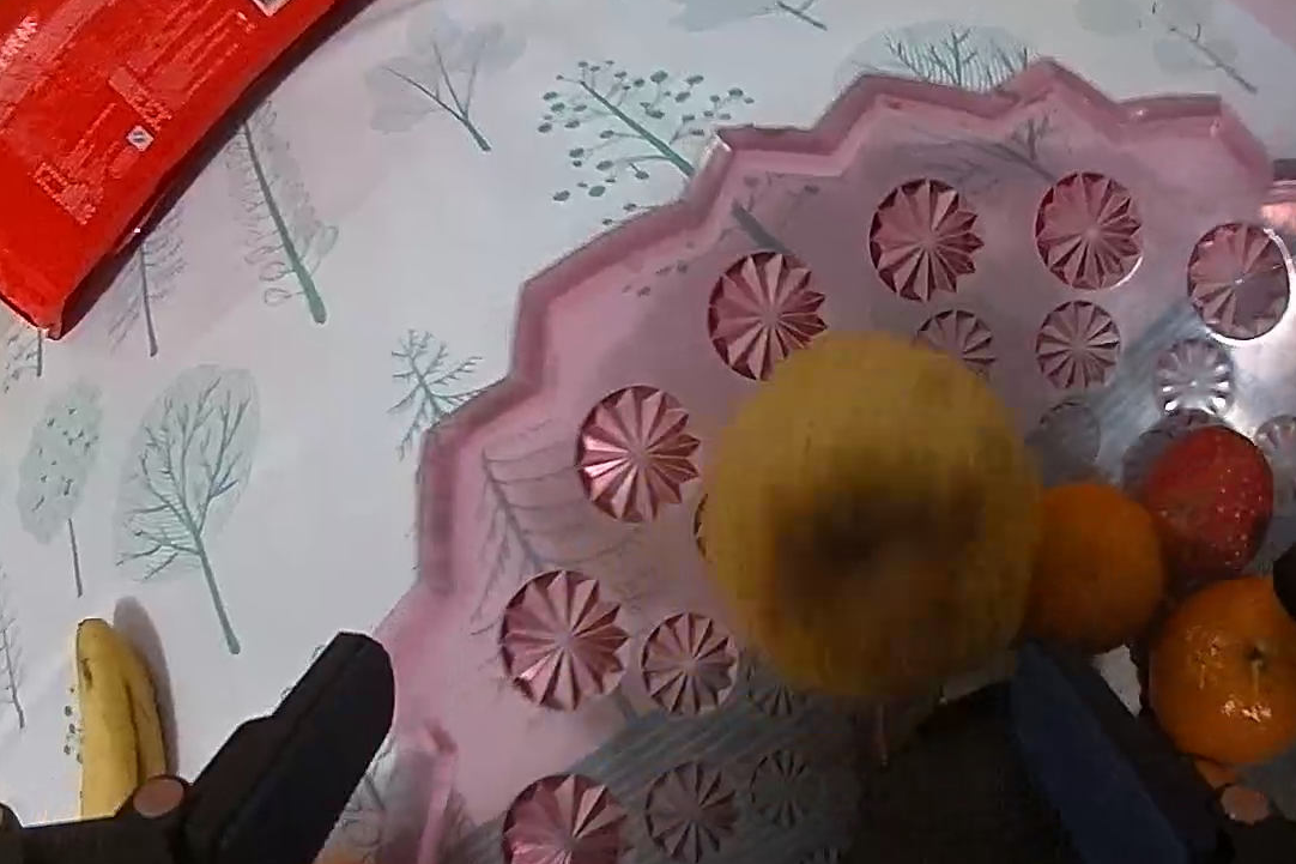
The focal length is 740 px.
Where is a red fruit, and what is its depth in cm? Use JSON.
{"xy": [1209, 503], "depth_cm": 13.5}
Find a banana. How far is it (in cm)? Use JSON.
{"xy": [119, 719], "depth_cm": 18.3}
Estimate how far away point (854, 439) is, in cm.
11.8
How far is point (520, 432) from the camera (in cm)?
14.5
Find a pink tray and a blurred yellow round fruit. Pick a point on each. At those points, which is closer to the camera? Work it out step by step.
Pink tray: pixel (580, 294), depth ≈ 14.8 cm
Blurred yellow round fruit: pixel (873, 515), depth ≈ 11.7 cm
Compare the depths: 11.7 < 14.8
Answer: blurred yellow round fruit
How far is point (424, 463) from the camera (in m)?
0.138
